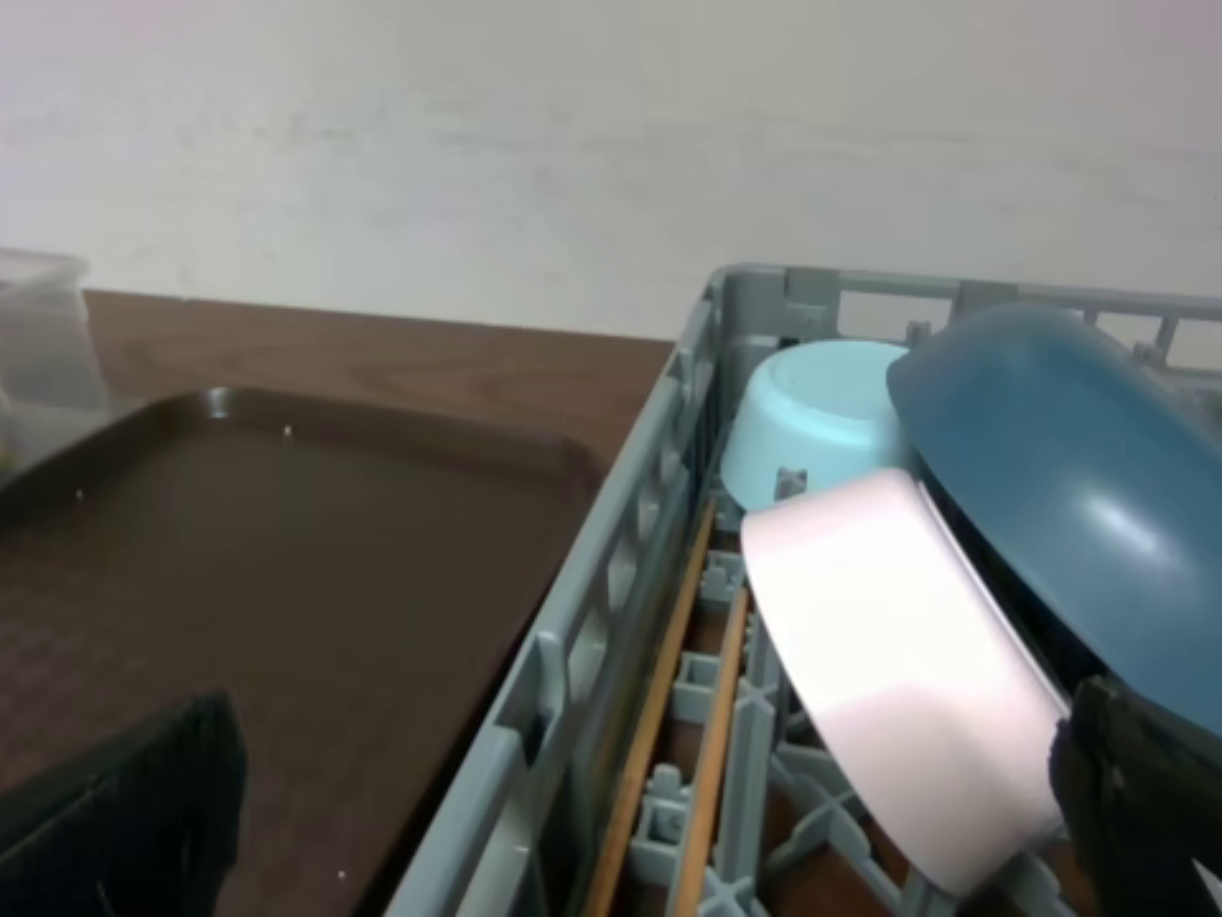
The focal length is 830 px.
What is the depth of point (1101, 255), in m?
0.535
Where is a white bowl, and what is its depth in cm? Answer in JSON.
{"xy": [935, 704], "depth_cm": 18.7}
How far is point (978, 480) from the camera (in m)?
0.213
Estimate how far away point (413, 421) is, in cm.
50.3
